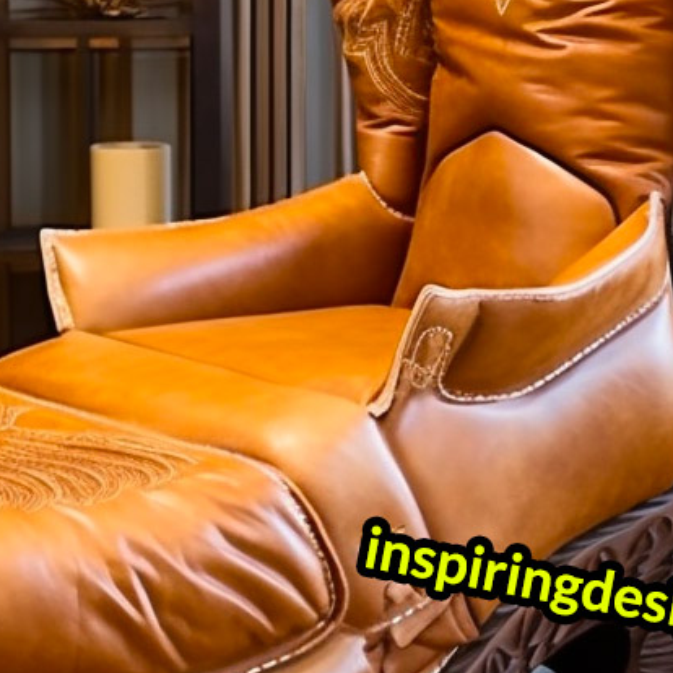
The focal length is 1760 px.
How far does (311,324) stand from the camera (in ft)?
6.27

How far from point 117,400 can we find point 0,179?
1.96 metres

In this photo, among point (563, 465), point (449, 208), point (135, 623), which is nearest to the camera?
point (135, 623)

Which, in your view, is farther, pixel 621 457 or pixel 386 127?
pixel 386 127

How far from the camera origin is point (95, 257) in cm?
190

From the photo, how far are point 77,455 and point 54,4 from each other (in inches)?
85.4

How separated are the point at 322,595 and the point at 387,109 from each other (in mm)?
844

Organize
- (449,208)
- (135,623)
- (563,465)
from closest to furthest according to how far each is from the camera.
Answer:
(135,623), (563,465), (449,208)

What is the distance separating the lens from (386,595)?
150cm

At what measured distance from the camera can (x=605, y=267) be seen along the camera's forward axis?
1.63m

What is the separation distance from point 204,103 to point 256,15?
1.28ft

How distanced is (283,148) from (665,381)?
1969mm

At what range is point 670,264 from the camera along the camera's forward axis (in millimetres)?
1768

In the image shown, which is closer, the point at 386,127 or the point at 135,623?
the point at 135,623

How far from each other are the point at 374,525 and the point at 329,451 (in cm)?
7

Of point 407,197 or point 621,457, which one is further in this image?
point 407,197

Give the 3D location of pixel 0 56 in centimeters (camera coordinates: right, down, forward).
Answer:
(-67, -56, 348)

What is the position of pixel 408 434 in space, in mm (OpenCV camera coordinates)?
(61, 83, 1519)

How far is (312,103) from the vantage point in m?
3.62

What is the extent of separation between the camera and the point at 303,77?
3545mm

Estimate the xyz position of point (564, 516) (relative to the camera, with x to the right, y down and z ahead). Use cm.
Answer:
(21, 16, 163)

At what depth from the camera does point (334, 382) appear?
159 centimetres

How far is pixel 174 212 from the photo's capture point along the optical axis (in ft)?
11.5
